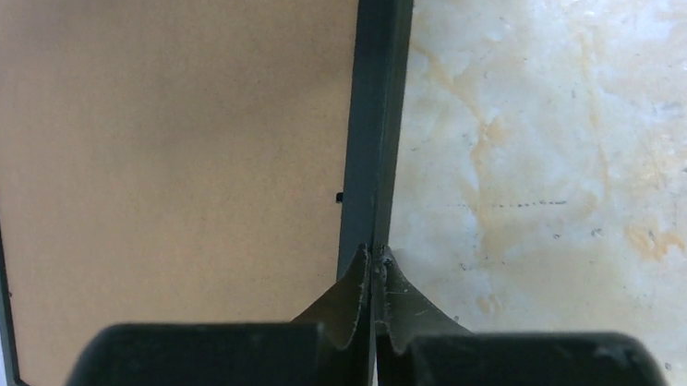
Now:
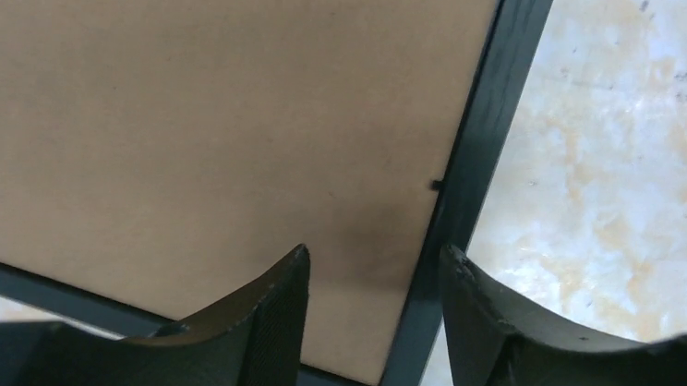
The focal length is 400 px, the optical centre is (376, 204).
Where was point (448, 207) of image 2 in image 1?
moved
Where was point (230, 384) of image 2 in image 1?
on the gripper
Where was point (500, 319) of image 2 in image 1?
on the gripper
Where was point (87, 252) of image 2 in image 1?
out of view
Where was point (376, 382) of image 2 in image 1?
out of view
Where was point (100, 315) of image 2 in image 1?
out of view
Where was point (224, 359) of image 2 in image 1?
on the gripper
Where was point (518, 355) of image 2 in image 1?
on the gripper
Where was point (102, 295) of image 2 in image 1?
out of view
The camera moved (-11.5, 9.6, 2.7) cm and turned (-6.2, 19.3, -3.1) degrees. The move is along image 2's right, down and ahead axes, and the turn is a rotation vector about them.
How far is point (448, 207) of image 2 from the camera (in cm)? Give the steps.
In image 1: it moved, so can't triangulate
Depth ~ 16.1 cm
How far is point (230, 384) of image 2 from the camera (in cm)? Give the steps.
In image 1: it moves with the camera, so can't triangulate
Depth ~ 6.7 cm
